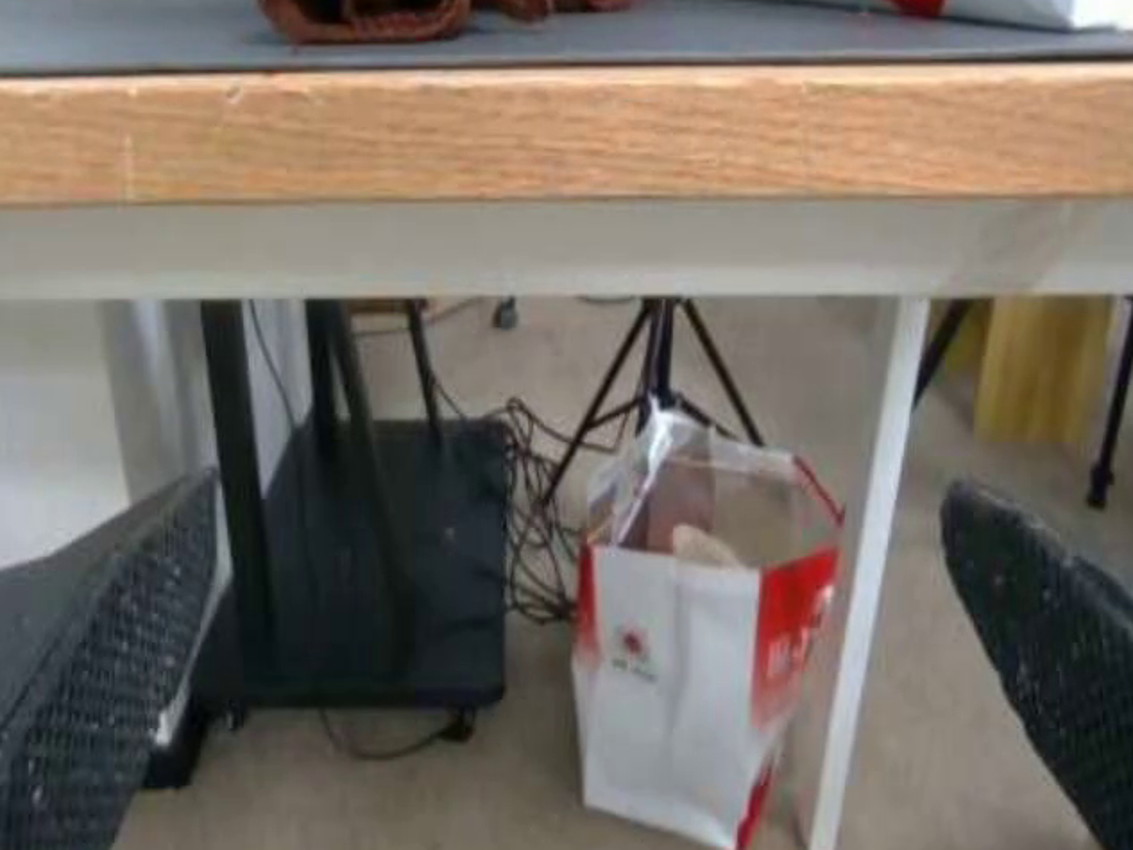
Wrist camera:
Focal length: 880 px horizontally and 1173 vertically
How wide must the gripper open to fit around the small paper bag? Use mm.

approximately 277 millimeters

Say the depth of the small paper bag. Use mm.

approximately 995 millimeters

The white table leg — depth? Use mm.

approximately 944 millimeters

